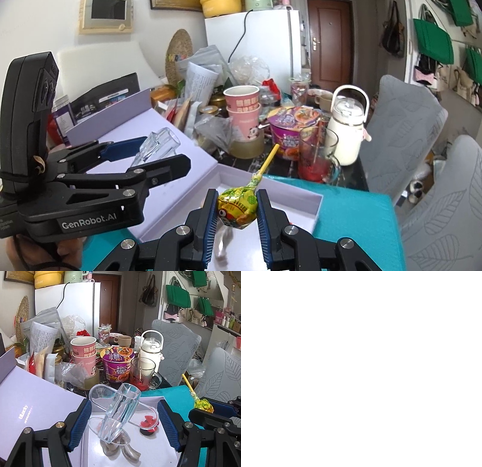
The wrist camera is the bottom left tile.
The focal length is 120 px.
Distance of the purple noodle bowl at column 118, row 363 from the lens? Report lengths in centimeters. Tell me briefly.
In camera coordinates, the purple noodle bowl at column 118, row 363 has a depth of 42.1cm.
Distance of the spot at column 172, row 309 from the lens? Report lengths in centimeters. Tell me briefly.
In camera coordinates, the spot at column 172, row 309 has a depth of 159.4cm.
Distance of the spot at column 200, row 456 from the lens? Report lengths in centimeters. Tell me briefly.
In camera coordinates, the spot at column 200, row 456 has a depth of 20.2cm.
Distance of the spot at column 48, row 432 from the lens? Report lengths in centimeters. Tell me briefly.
In camera coordinates, the spot at column 48, row 432 has a depth of 6.3cm.
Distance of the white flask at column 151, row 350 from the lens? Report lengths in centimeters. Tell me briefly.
In camera coordinates, the white flask at column 151, row 350 has a depth of 45.1cm.
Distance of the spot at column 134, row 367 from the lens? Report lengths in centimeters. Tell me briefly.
In camera coordinates, the spot at column 134, row 367 has a depth of 38.4cm.
